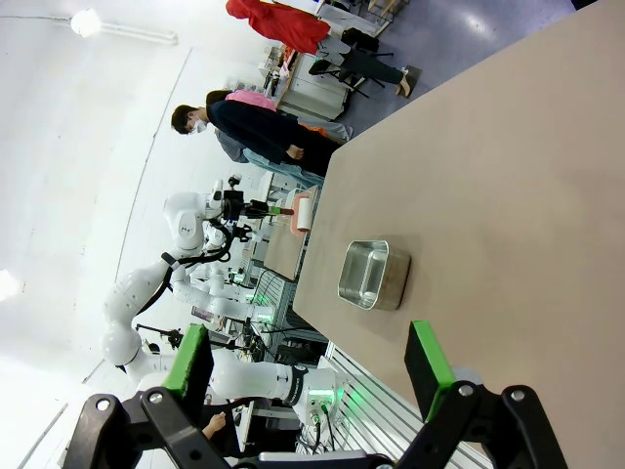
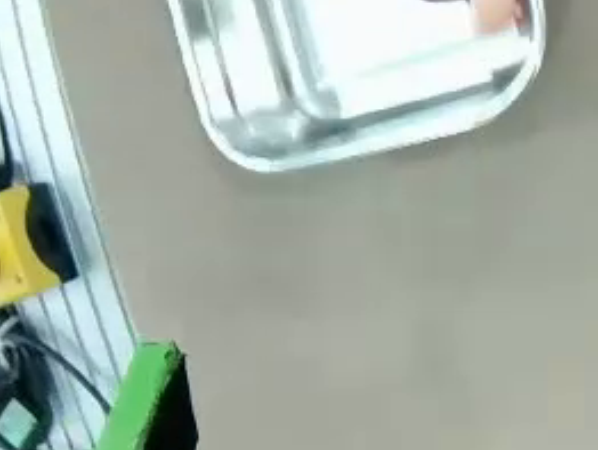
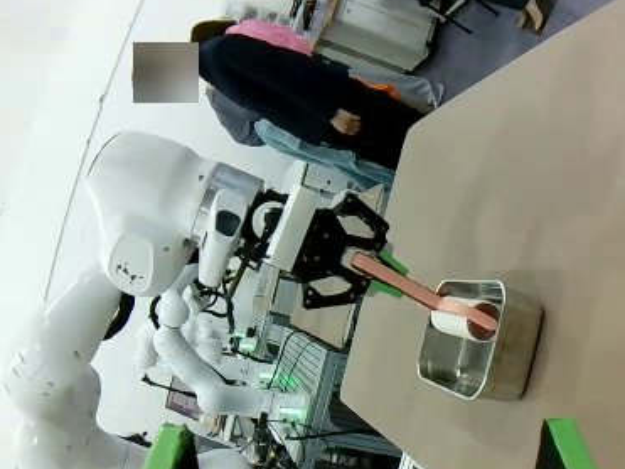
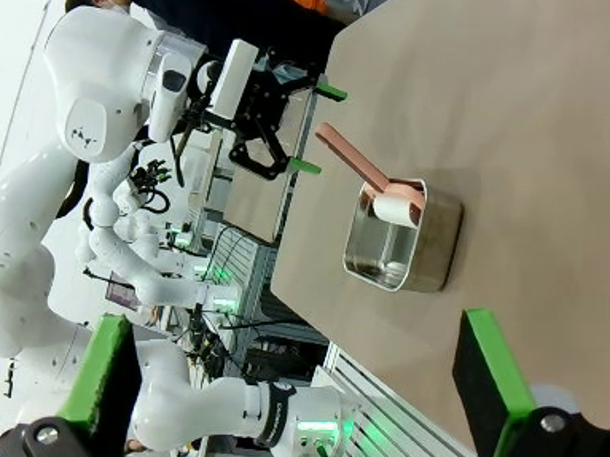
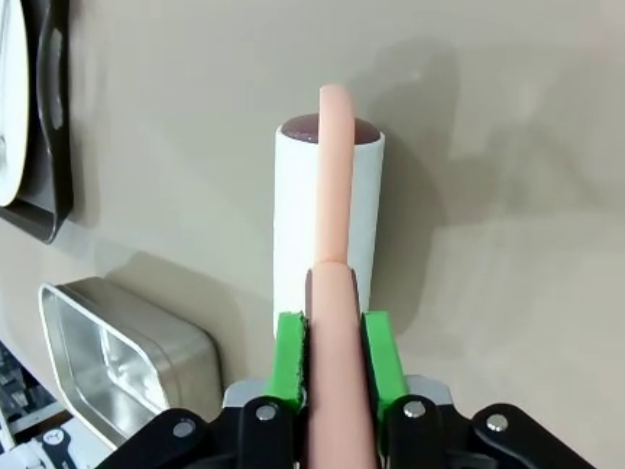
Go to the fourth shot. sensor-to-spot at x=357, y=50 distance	1.08 m
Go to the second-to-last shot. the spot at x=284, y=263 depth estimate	1.19 m
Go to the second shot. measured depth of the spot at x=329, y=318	0.35 m
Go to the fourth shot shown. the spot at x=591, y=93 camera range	0.46 m
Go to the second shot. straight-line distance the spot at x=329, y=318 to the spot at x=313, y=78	0.10 m
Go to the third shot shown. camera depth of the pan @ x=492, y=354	0.56 m
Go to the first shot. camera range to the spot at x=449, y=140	0.59 m
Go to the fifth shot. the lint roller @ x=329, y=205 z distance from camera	0.18 m
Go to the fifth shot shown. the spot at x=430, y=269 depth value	0.23 m
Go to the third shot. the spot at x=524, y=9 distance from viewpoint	2.67 m
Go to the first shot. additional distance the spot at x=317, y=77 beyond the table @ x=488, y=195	3.26 m
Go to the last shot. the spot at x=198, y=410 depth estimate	0.32 m
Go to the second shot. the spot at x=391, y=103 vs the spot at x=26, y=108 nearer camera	the spot at x=391, y=103
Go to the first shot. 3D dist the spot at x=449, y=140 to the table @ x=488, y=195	0.17 m
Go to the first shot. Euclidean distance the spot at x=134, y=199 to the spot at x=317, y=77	2.49 m
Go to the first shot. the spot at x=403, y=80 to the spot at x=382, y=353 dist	2.59 m
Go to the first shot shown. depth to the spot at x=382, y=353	0.62 m
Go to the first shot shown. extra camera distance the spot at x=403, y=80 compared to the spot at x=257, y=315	0.53 m
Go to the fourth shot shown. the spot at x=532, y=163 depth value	0.52 m
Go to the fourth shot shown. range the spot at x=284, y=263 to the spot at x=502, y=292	0.70 m
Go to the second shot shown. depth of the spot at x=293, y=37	0.32 m
